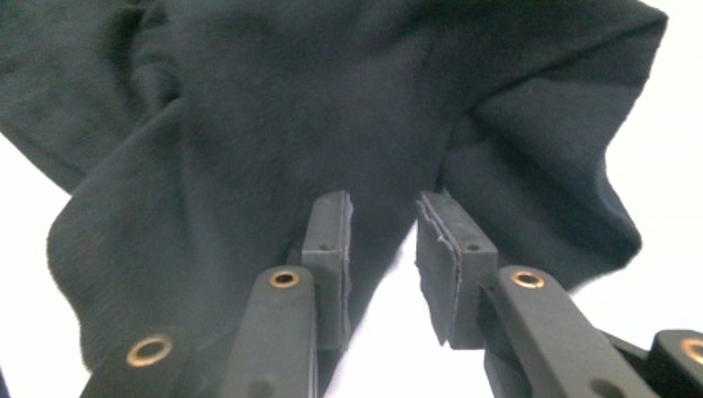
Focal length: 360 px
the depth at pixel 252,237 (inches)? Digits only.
5.4
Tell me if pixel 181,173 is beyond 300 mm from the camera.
No
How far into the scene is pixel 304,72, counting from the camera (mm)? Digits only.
143
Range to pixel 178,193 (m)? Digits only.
0.138
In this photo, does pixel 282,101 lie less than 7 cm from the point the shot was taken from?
No
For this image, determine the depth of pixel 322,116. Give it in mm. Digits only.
141
